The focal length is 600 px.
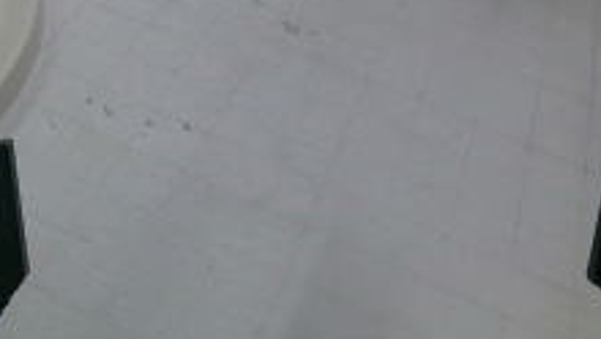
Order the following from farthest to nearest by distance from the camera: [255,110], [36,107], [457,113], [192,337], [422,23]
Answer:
[422,23]
[457,113]
[255,110]
[36,107]
[192,337]

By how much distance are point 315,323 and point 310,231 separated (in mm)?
33

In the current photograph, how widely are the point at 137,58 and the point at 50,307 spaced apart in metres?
0.107

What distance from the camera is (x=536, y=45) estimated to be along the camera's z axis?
29.5 cm

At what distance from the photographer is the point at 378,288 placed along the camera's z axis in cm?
20.4

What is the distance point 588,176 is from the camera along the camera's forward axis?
253mm

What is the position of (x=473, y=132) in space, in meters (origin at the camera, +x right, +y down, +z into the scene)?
(0.071, -0.016, 0.253)

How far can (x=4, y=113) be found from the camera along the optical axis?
0.684ft

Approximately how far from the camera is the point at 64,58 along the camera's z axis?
22.9 cm

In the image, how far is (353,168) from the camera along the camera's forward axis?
0.753 feet

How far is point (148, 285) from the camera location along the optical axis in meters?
0.187

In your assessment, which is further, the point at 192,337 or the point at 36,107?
the point at 36,107

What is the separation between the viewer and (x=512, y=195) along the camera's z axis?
0.239 metres

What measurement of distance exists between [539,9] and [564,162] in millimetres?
98

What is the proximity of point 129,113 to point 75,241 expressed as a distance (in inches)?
2.21

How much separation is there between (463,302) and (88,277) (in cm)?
12.4

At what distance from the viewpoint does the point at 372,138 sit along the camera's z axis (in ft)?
0.788

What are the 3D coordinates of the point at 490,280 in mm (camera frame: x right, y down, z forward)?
(65, 38, 215)

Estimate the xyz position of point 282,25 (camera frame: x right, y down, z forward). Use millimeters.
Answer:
(-8, -65, 266)

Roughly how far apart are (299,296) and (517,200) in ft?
0.322

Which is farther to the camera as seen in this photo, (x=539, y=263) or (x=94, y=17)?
(x=94, y=17)

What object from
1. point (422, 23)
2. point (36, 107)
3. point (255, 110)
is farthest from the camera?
point (422, 23)

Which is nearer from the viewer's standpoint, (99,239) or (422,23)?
(99,239)
